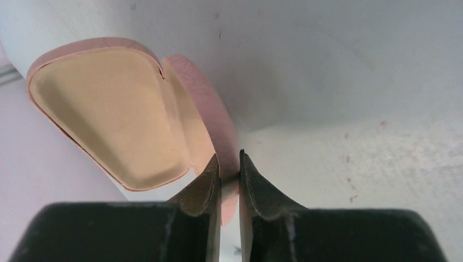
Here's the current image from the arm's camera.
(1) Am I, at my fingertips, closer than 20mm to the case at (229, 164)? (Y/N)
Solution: N
